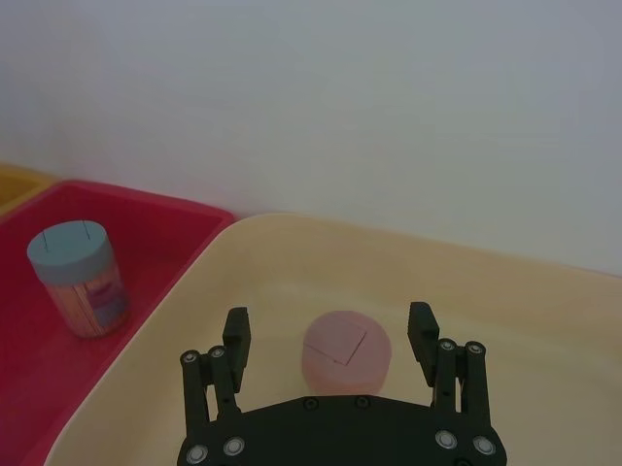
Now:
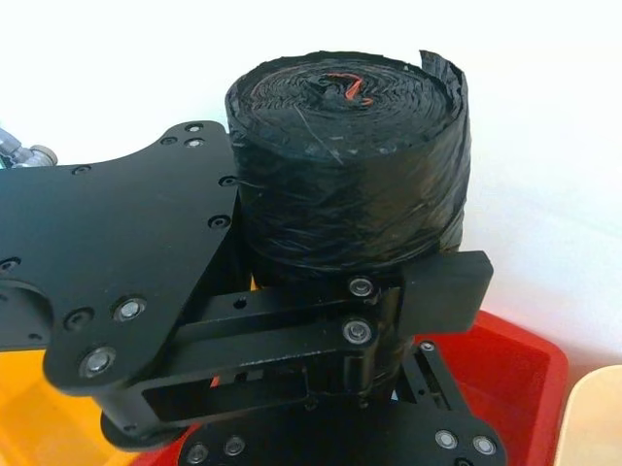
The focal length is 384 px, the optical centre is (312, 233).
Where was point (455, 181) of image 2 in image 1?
out of view
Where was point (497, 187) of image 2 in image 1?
[154, 83]
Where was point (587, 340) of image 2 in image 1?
[250, 200]
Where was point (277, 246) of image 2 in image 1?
out of view
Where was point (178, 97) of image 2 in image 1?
out of view
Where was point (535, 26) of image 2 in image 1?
out of view
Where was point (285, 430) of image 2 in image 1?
out of view
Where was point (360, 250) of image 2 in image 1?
out of view
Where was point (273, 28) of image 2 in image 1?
out of view
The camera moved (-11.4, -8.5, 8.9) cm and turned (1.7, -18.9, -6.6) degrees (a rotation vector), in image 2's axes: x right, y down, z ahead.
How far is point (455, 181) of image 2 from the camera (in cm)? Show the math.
In image 1: out of view, so can't triangulate
Depth ≈ 8.0 cm
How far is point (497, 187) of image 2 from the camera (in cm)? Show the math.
In image 1: (154, 83)
Lens distortion: small
Without the rotation = (154, 83) rotated by (-1.7, 18.9, 6.6) degrees = (305, 97)
Parallax in x = 305 − 497 = -192 px
Pixels from centre = 305 − 312 = -7 px
Depth = (focal length × move right − pixels from centre × move ahead) / parallax = (384 × (-11.4) − (-7) × 8.9) / (-192) = (-4377.6 − (-62.3)) / (-192) = -4315.3 / (-192) = 22.5 cm
